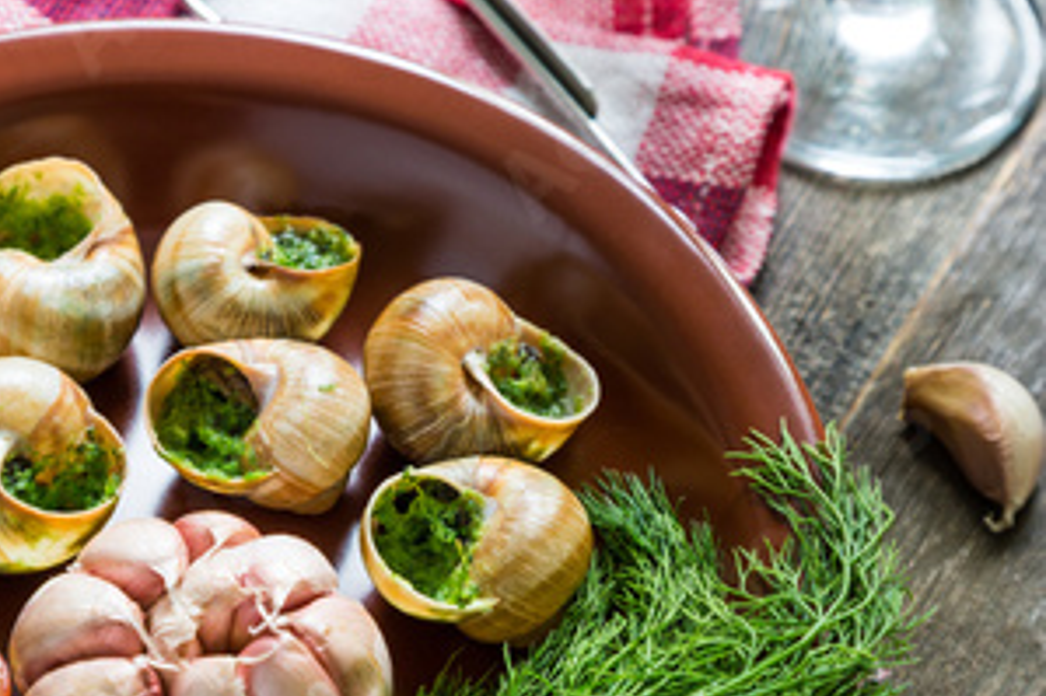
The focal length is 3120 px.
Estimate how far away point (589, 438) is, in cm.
51.4
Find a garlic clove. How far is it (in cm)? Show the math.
Location: (981, 428)
Edge pixels: (932, 365), (1030, 494)
Size in the image = sqrt((1030 - 932)^2 + (494 - 365)^2) = 162 px
Actual size ≈ 2.7 cm
Depth = focal length * actual size / size in the image = 3120 * 2.7 / 162 = 52.0 cm
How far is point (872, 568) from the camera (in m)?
0.480
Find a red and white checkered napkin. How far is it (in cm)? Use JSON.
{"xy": [393, 1], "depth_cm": 58.2}
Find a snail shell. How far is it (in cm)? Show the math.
Location: (467, 375)
Edge pixels: (369, 344), (589, 414)
Size in the image = sqrt((589 - 369)^2 + (414 - 344)^2) = 231 px
Actual size ≈ 3.7 cm
Depth = focal length * actual size / size in the image = 3120 * 3.7 / 231 = 50.0 cm
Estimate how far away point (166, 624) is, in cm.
46.3
